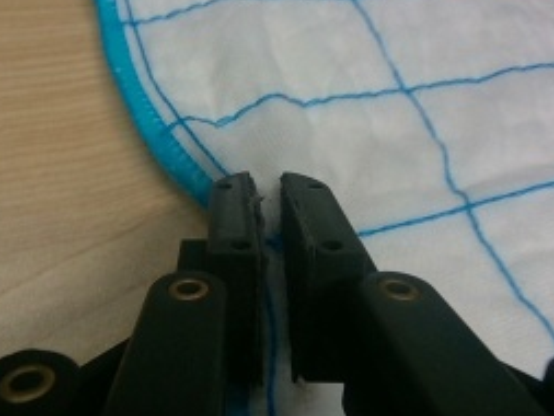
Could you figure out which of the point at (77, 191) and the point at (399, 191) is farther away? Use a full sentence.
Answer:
Of the pair the point at (77, 191) and the point at (399, 191), the one farther out is the point at (399, 191).
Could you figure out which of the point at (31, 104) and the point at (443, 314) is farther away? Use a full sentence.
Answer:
Of the pair the point at (31, 104) and the point at (443, 314), the one farther out is the point at (31, 104).
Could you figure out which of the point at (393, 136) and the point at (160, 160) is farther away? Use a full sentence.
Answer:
Of the pair the point at (393, 136) and the point at (160, 160), the one farther out is the point at (393, 136).
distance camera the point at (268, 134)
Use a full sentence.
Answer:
Relative to the camera, the point at (268, 134) sits at a depth of 12.2 centimetres.
